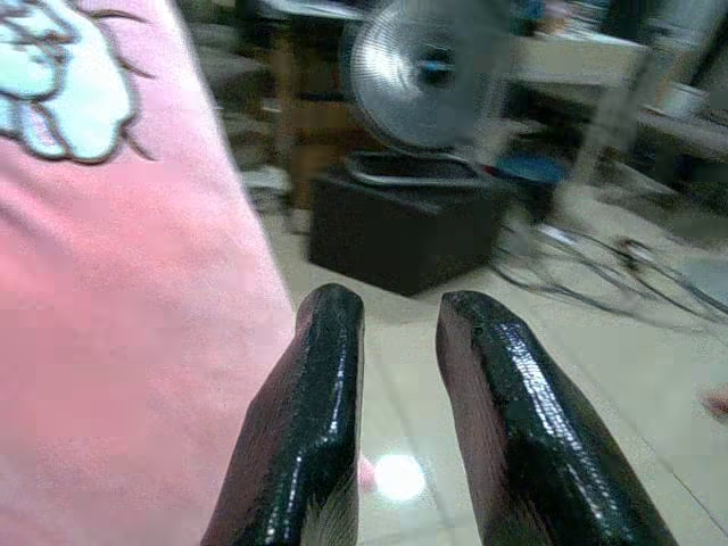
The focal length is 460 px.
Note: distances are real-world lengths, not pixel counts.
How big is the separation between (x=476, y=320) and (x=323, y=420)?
3.1 centimetres

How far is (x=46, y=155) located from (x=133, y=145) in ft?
0.12

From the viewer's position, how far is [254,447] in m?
0.06

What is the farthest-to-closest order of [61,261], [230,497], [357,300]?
[61,261] > [357,300] > [230,497]

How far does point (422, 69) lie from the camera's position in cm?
109.9

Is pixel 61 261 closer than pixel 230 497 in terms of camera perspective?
No

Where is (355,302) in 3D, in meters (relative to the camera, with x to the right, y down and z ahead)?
(-0.002, 0.006, 0.081)

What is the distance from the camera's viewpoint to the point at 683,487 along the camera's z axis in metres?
0.93

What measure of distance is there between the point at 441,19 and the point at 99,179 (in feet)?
3.52

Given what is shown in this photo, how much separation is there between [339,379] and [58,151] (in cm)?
20.7

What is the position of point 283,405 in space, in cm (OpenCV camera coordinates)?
(-1.1, 2.0, 6.6)

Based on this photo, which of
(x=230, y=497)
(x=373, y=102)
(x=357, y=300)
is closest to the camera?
(x=230, y=497)

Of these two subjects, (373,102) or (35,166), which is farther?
(373,102)

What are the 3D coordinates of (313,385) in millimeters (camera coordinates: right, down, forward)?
(-7, 16, 64)

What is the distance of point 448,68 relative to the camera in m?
1.09

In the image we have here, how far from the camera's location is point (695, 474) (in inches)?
37.43

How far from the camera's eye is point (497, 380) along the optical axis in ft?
0.22

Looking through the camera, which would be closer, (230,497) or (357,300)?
(230,497)

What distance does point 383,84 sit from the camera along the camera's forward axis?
1115 millimetres

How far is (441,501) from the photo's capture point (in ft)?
2.88

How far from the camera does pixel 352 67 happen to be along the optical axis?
1.10 meters

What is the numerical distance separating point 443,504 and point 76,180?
2.865ft

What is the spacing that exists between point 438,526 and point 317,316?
0.91m
